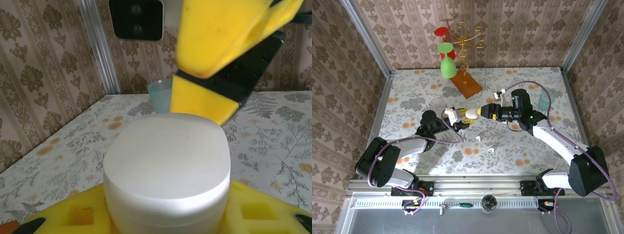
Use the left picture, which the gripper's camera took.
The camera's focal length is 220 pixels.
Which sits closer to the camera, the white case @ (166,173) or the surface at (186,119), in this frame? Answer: The white case @ (166,173)
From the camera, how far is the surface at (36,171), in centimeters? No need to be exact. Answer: Roughly 49 centimeters
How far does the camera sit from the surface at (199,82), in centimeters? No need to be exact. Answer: Roughly 18 centimeters
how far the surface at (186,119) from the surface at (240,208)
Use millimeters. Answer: Roughly 37 millimeters
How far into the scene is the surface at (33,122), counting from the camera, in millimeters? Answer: Roughly 598 millimeters
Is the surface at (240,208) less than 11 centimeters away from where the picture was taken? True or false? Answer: True
